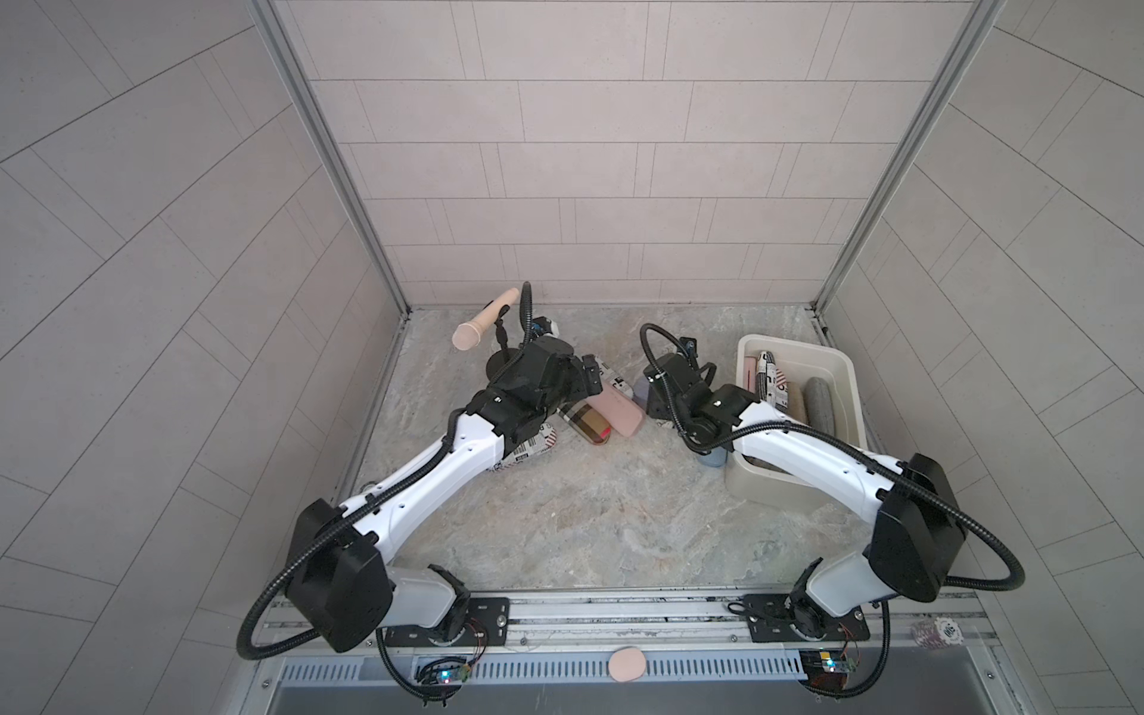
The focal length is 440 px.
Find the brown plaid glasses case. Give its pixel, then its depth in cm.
(580, 413), 96.4 cm
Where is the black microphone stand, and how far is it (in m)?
(501, 335), 0.986 m
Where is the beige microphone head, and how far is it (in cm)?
(467, 335), 82.4 cm
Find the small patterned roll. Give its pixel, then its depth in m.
(941, 633), 0.674 m
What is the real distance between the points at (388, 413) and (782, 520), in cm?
86.9
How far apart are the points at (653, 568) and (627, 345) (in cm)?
53.1
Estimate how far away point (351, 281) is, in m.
1.03
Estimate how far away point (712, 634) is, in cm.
73.1
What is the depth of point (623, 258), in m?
1.15
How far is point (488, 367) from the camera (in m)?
1.08
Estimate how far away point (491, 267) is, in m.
1.16
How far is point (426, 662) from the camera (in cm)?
71.7
